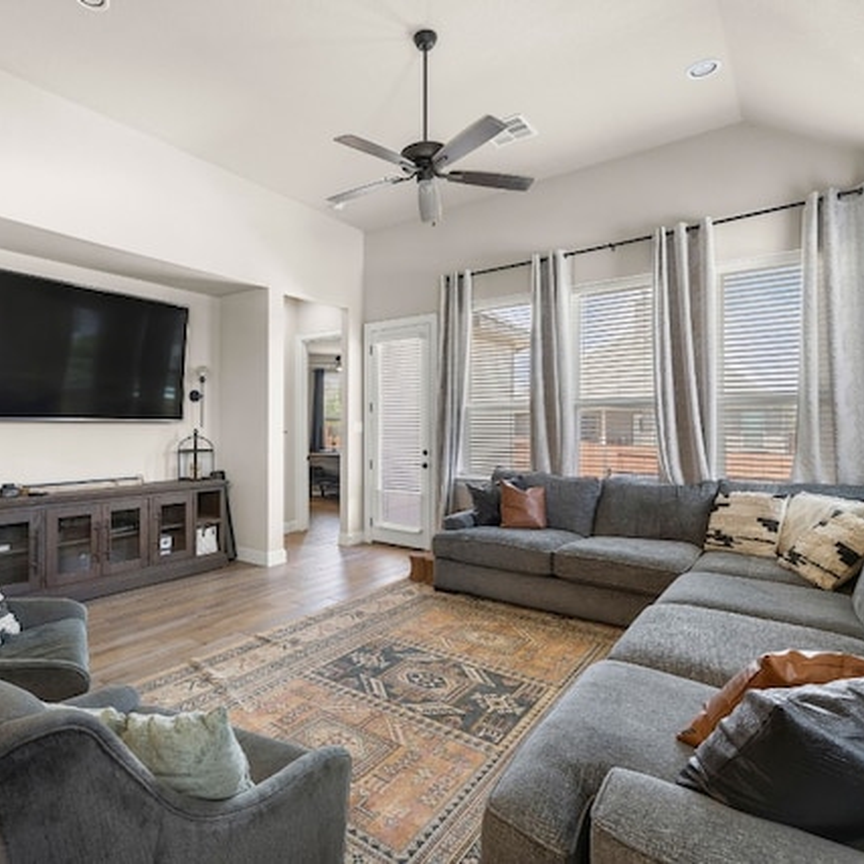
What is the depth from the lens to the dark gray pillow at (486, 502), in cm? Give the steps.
Edges: (484, 484), (484, 526)
Real size parallel to the image plane ≈ 32.9 cm
Apparent size = 526 - 484 = 42 px
Focal length ≈ 560 px
Depth = focal length × real size / apparent size = 560 × 32.9 / 42 = 438.7 cm
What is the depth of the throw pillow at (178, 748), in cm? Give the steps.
Edges: (85, 709), (253, 784)
Real size parallel to the image plane ≈ 31.4 cm
Apparent size = √((253 - 85)² + (784 - 709)²) = 184 px
Depth = focal length × real size / apparent size = 560 × 31.4 / 184 = 95.6 cm
